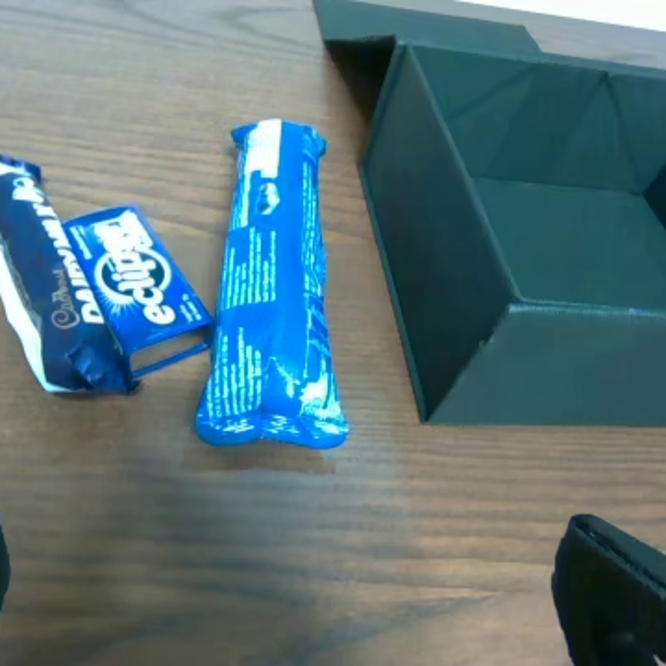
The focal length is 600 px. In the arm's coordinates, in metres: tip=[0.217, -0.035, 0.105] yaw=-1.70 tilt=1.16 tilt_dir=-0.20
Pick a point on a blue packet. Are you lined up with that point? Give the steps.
Blue packet: at (269, 396)
Going straight down, the gripper lands: below the image
Error right in the image ≈ 0.014 m
Error up in the image ≈ 0.089 m
Image right, in the arm's axes = (cos(yaw), sin(yaw)) = (cos(-1.70), sin(-1.70)) = (-0.129, -0.992)
Image up, in the arm's axes = (-sin(yaw), cos(yaw)) = (0.992, -0.129)
Move = error right × image right + error up × image up = 0.014 × (-0.129, -0.992) + 0.089 × (0.992, -0.129) = (0.086, -0.025) m
New position = tip + move = (0.217, -0.035) + (0.086, -0.025) = (0.303, -0.060) m
Length of the move = √(0.086² + (-0.025)²) = 0.090 m
Lined up (within 0.02 m)? 0.090 ≥ 0.02, so no
